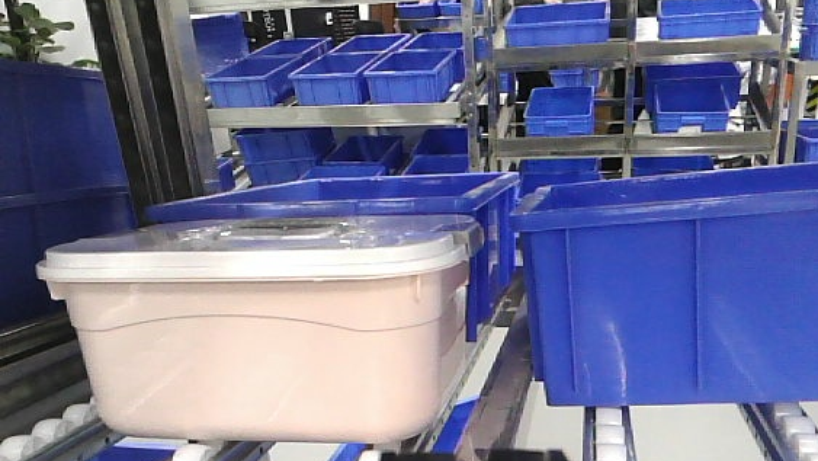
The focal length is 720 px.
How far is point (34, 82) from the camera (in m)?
0.87
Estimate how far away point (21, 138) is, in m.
0.86
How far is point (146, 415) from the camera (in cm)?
54.1
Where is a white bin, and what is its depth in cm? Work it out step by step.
Position in the image: (269, 329)
Opposite edges: (79, 337), (464, 327)
Apparent size = sqrt((464 - 79)**2 + (337 - 327)**2) = 385 px
True size ~ 28.7 cm
Depth = focal length * true size / apparent size = 720 * 28.7 / 385 = 53.7 cm
